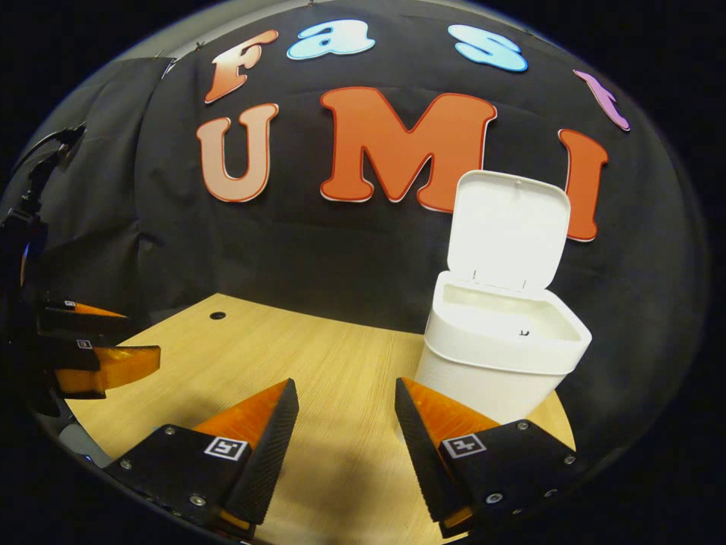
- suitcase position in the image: no suitcase in this image
